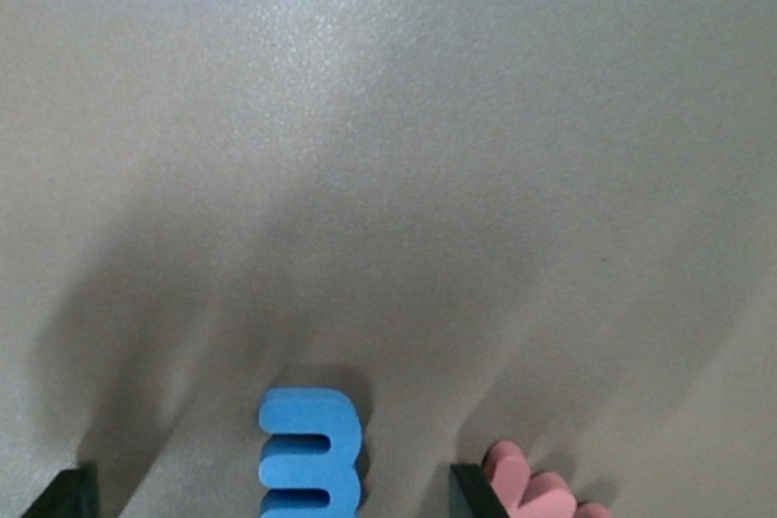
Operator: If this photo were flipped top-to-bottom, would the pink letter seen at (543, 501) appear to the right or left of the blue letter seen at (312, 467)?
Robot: right
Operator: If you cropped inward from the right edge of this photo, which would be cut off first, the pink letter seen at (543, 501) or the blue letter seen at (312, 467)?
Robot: the pink letter
